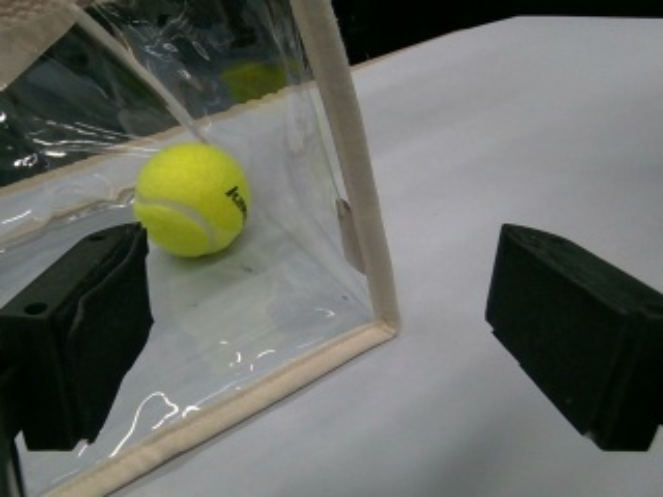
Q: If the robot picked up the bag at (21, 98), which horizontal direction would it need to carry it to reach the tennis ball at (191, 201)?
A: Right.
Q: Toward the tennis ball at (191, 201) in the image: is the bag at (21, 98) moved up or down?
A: Down.
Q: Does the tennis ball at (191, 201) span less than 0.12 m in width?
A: Yes.
